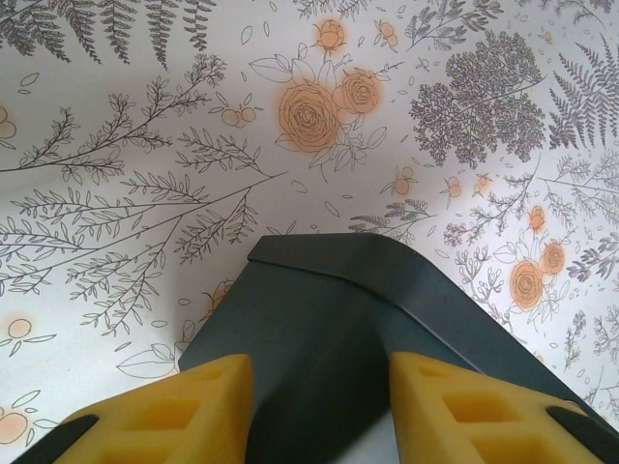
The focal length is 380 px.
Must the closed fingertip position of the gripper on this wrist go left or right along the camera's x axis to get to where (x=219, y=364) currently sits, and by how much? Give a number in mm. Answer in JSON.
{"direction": "left", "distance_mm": 23}

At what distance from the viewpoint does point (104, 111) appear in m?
0.182

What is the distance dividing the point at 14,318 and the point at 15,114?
0.091m

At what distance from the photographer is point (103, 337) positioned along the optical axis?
0.177 m

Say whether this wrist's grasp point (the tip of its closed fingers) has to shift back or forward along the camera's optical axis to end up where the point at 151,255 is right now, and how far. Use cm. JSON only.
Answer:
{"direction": "forward", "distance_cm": 9.4}

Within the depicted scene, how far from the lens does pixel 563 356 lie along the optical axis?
0.317 meters

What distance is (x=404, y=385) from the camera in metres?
0.078

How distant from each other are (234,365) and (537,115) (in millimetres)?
338

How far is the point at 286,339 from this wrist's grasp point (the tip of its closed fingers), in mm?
18

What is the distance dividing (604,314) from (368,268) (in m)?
0.358

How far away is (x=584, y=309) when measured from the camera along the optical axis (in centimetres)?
33.2

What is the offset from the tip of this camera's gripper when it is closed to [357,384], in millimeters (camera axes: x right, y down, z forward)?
(9, 3, -2)

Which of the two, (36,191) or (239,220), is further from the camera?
(239,220)

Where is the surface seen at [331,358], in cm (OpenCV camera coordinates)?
(0.4, 3.0, 9.1)

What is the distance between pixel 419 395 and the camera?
69mm

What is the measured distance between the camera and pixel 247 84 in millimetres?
212

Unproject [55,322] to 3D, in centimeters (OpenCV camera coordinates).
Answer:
(-11.7, 4.1, 17.0)

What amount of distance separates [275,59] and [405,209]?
0.125 m

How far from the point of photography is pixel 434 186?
0.266 m

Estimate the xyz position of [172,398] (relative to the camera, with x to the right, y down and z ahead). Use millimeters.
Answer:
(-26, 31, 70)

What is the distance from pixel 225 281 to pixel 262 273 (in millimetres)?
46

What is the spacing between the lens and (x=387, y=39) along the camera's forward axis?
10.02 inches

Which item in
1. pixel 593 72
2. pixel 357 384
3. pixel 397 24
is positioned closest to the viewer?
pixel 357 384

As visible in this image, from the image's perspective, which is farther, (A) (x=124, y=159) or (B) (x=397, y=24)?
(B) (x=397, y=24)

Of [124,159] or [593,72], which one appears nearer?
[124,159]

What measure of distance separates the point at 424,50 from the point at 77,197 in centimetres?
24.0

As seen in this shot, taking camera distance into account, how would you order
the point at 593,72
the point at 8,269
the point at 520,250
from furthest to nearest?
1. the point at 593,72
2. the point at 520,250
3. the point at 8,269
